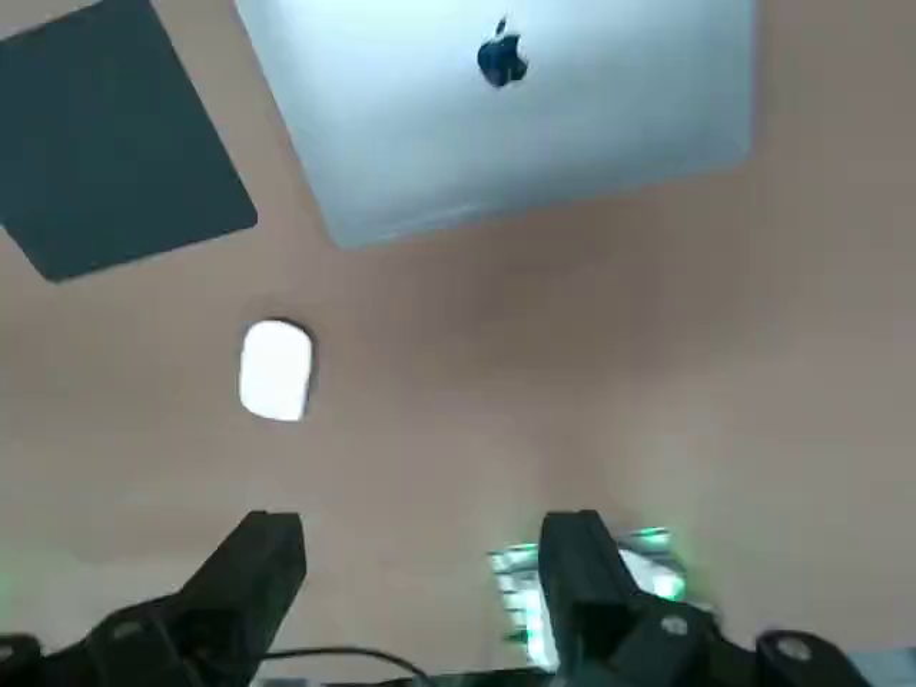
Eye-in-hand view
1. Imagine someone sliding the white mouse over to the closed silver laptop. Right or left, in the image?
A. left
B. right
B
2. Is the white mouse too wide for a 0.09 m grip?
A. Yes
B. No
B
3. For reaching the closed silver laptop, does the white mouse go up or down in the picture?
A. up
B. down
A
